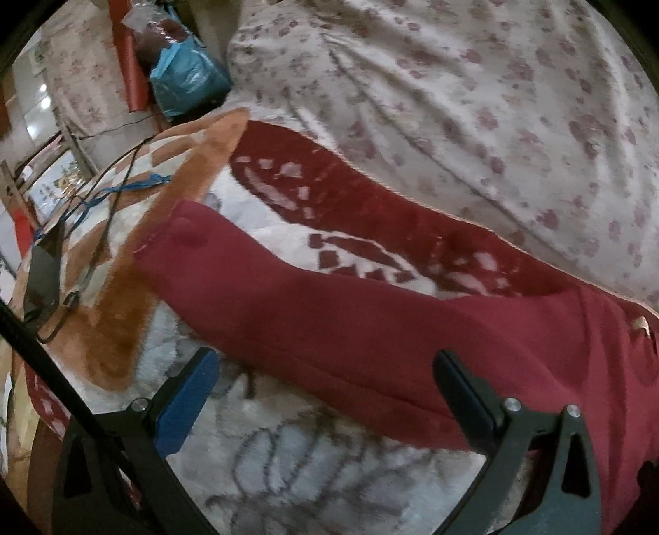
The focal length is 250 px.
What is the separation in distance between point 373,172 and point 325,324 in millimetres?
239

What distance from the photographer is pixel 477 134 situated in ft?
0.767

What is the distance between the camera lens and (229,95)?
1.591 ft

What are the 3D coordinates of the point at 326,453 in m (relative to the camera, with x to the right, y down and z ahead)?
(0.000, 0.113, 0.133)

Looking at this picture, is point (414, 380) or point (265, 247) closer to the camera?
point (414, 380)

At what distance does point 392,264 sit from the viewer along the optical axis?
0.255 metres

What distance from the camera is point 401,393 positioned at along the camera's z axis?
129 mm

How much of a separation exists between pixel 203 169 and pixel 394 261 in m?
0.231

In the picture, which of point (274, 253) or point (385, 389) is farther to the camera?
point (274, 253)

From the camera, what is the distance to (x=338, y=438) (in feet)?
0.460

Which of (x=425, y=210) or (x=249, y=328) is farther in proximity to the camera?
(x=425, y=210)

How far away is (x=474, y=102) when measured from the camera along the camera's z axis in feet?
0.739

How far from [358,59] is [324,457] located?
465mm

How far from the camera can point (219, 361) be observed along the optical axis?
0.673 ft

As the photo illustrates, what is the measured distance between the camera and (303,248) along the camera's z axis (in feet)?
0.890

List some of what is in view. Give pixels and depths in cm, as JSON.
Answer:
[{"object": "blue bag", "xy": [185, 83], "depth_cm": 46.2}]

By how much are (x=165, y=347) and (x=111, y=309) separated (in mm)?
59

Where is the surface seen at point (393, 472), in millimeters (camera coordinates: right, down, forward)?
(39, 113, 110)
